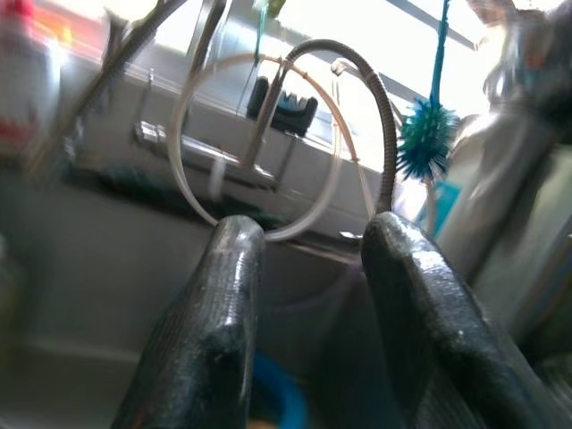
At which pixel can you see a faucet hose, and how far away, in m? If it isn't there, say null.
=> (379, 96), 0.352 meters
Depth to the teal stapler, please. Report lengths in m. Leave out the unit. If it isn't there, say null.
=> null
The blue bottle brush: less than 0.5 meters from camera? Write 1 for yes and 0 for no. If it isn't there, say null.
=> 1
